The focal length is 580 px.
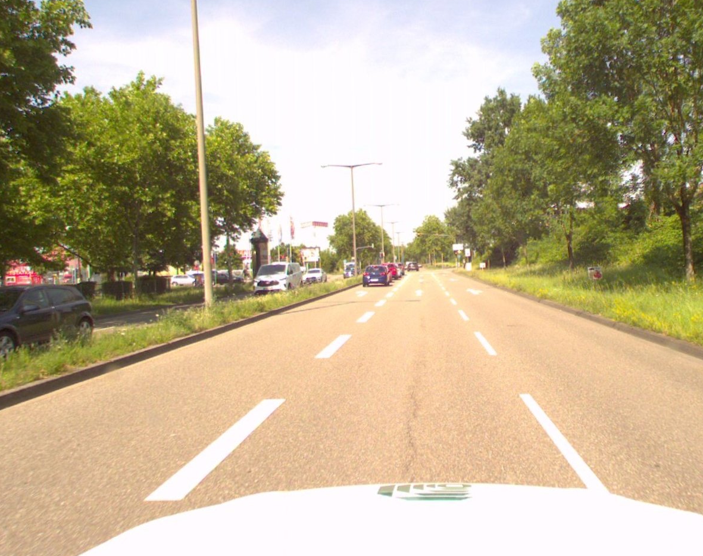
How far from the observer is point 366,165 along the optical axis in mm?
49525

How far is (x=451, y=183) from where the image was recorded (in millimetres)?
69400

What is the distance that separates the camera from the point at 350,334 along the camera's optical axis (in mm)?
13092

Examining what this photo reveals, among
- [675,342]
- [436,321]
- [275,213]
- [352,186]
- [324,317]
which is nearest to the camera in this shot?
[675,342]

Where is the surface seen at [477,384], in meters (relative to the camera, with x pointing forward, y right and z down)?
(7.23, 1.63, 1.33)

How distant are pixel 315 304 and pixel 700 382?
17676 millimetres

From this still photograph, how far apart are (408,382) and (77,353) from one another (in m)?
5.58

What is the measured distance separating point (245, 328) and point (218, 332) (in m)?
1.09

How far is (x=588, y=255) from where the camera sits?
118 ft

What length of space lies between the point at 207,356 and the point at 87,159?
19.7 m

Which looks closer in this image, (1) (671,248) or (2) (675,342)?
(2) (675,342)

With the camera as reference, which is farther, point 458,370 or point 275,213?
point 275,213

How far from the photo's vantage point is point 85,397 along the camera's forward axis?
296 inches

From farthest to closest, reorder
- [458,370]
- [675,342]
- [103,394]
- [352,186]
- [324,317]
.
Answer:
[352,186], [324,317], [675,342], [458,370], [103,394]

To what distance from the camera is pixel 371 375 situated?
321 inches

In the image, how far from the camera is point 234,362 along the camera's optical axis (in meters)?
9.72

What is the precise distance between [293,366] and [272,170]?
134ft

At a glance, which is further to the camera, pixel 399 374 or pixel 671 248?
pixel 671 248

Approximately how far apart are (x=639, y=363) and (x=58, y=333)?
9.72 meters

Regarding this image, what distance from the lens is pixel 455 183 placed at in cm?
6936

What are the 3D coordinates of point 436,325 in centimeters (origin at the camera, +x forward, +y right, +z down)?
(1435, 220, 117)

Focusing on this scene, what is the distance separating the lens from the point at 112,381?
8.42 metres

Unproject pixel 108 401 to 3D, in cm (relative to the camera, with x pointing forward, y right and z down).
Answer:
(716, -278, 141)
